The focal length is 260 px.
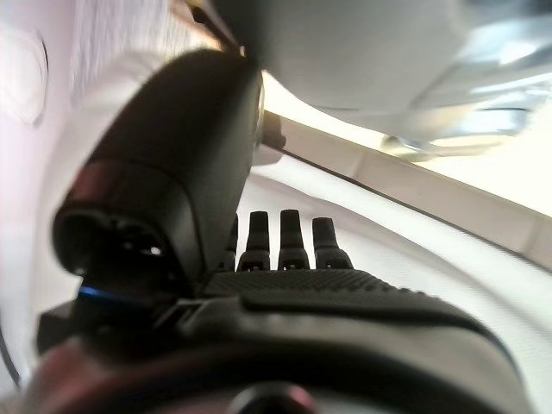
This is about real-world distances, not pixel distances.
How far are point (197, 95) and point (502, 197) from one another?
44.6 cm

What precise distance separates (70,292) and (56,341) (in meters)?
0.556

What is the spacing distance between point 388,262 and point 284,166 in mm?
217

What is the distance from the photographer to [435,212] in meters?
0.369

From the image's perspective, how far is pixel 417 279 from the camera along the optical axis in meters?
0.302

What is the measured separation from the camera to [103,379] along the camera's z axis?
0.043m

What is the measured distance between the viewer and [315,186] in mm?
411

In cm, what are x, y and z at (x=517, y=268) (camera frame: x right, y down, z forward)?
(31.6, 7.7, 31.1)

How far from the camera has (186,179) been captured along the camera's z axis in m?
0.054

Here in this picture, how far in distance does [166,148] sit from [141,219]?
0.051 feet

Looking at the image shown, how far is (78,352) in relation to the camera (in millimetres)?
47

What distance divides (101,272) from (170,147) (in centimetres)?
2.9

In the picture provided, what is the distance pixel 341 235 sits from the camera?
0.340 m

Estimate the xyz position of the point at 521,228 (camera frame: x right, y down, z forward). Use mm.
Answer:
(338, 31, 327)

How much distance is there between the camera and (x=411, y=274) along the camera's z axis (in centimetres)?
30.6

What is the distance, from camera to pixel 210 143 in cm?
6.0

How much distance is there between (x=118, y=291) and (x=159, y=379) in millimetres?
18

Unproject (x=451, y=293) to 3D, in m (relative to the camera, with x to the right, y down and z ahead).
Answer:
(0.222, 0.100, 0.294)
